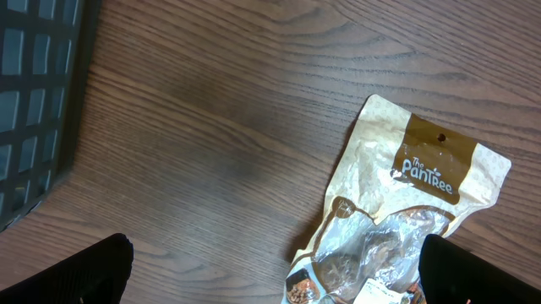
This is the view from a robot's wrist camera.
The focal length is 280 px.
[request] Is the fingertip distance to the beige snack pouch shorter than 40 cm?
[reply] Yes.
